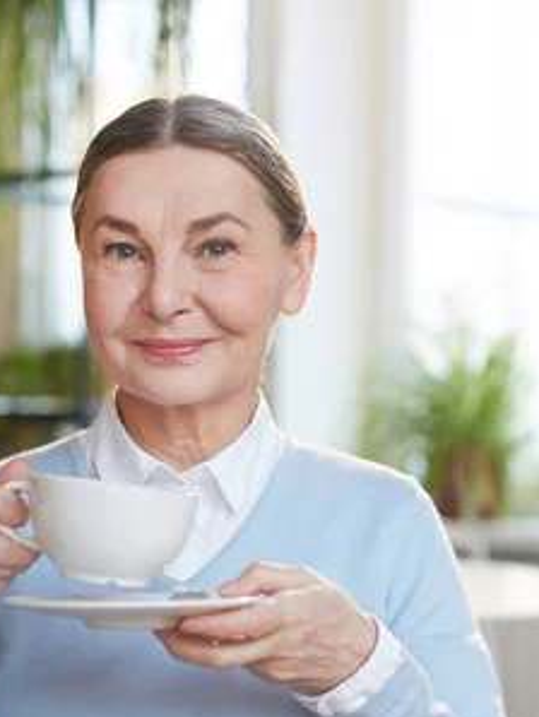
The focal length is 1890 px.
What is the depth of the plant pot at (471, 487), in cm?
401.6
